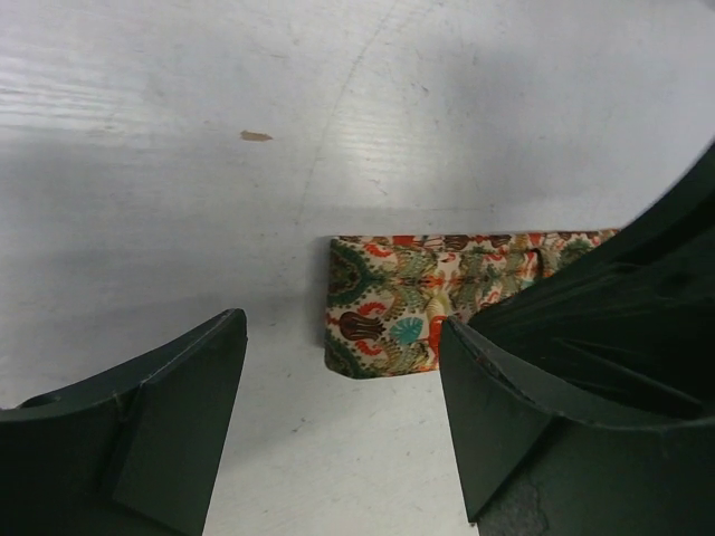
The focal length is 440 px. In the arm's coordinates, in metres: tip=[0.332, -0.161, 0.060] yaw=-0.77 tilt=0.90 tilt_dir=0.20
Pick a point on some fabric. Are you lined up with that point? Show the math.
Fabric: pixel (393, 285)
Where the gripper would land, going straight down: (280, 295)
Offset right in the image ~ 0.033 m
Offset up in the image ~ 0.007 m
Image right, in the arm's axes = (cos(yaw), sin(yaw)) = (cos(-0.77), sin(-0.77)) = (0.718, -0.696)
Image up, in the arm's axes = (-sin(yaw), cos(yaw)) = (0.696, 0.718)
Move = offset right * image right + offset up * image up = 0.033 * (0.718, -0.696) + 0.007 * (0.696, 0.718) = (0.029, -0.018) m
New position = tip + move = (0.332, -0.161) + (0.029, -0.018) = (0.361, -0.179) m
Distance to move = sqrt(0.029**2 + (-0.018)**2) = 0.034 m
Lined up (within 0.02 m)? 0.034 >= 0.02, so no
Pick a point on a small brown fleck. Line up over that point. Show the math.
Small brown fleck: pixel (249, 136)
Where the gripper would land, going straight down: (280, 295)
Offset right in the image ~ -0.013 m
Offset up in the image ~ 0.064 m
Image right, in the arm's axes = (cos(yaw), sin(yaw)) = (cos(-0.77), sin(-0.77)) = (0.718, -0.696)
Image up, in the arm's axes = (-sin(yaw), cos(yaw)) = (0.696, 0.718)
Move = offset right * image right + offset up * image up = -0.013 * (0.718, -0.696) + 0.064 * (0.696, 0.718) = (0.035, 0.055) m
New position = tip + move = (0.332, -0.161) + (0.035, 0.055) = (0.367, -0.106) m
Distance to move = sqrt(0.035**2 + 0.055**2) = 0.065 m
Lined up before the move (within 0.02 m)? 0.065 >= 0.02, so no
